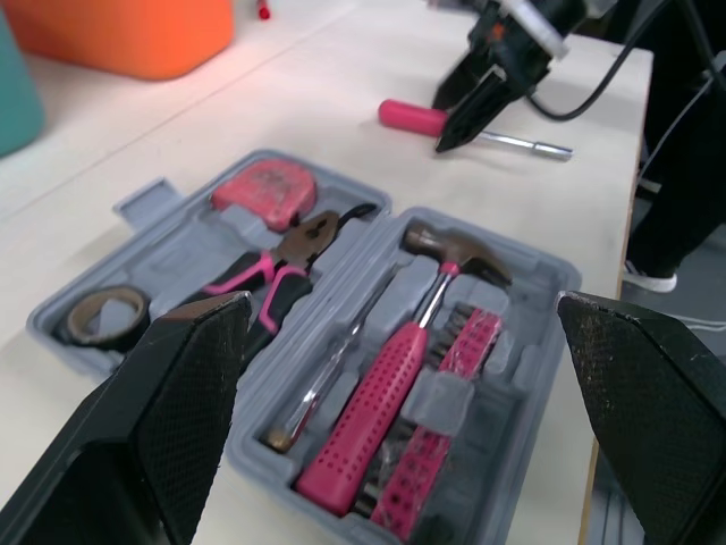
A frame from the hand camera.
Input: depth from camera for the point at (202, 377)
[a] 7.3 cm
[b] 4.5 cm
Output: [a]
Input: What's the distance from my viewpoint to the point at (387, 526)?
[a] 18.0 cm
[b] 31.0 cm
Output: [a]
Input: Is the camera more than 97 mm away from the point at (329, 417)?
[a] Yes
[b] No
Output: [a]
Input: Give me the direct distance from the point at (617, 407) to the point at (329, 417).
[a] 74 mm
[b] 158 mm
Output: [b]
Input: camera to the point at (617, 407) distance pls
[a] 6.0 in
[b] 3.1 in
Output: [b]
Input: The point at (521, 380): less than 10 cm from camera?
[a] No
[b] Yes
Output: [a]
